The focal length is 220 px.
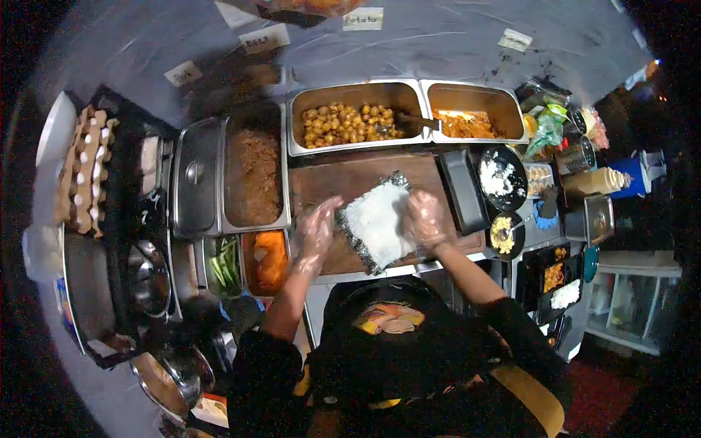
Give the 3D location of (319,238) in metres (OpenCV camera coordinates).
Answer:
(-0.051, 0.053, 0.420)

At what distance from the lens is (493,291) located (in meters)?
0.350

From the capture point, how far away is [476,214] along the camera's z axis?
525 mm

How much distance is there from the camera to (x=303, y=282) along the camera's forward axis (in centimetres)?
41.0

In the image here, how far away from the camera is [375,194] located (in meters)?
0.558

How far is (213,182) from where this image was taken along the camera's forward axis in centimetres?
46.9

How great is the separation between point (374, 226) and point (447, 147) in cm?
28.4

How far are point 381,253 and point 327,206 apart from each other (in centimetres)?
20.3

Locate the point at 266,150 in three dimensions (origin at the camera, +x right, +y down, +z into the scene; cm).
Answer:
(-21.4, -15.8, 55.6)

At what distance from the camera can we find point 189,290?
512 millimetres

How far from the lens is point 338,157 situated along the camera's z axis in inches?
22.96

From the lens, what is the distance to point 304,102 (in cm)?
50.0

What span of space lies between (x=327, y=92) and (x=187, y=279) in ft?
2.109

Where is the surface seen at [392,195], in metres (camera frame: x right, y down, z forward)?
(0.115, -0.038, 0.559)

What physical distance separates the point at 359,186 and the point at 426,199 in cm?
17.1

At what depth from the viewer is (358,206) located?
1.822ft

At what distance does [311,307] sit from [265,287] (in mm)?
662
